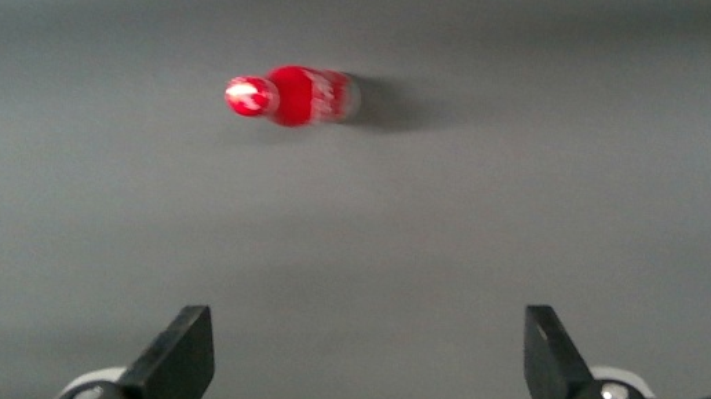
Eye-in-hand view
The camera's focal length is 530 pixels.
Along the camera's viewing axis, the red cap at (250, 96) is 360 mm out.
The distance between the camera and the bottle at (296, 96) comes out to 403 mm.
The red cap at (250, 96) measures 36 mm across.
